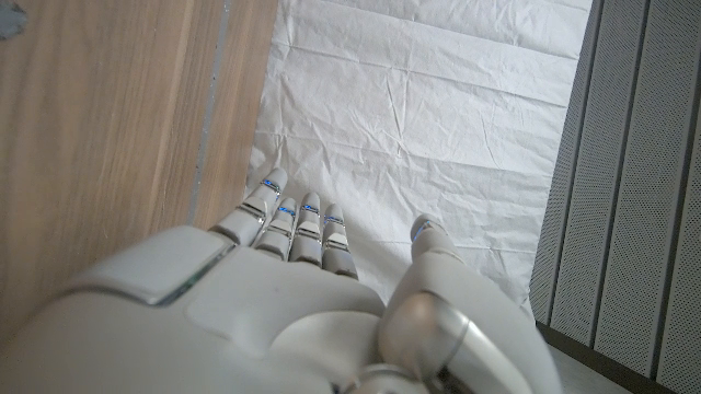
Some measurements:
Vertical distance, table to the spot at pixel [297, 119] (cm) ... 9.0
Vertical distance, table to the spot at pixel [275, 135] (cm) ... 4.8
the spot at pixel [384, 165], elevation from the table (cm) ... 31.6
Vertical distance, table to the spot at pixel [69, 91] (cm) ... 0.0
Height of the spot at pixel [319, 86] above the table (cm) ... 12.5
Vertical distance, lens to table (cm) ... 13.3
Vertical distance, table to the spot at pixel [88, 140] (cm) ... 0.0
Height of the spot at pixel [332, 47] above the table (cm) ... 14.1
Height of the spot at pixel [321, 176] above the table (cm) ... 16.9
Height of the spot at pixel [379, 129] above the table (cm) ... 28.7
